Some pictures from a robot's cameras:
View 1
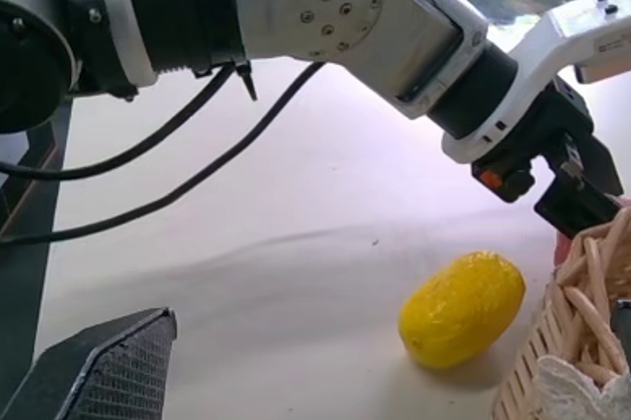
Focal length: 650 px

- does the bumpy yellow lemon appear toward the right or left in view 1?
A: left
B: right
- B
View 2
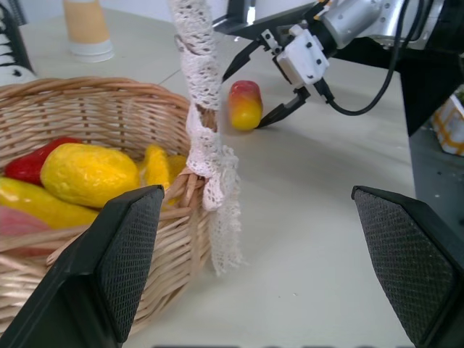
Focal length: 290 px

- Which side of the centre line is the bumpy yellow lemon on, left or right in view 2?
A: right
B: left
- B
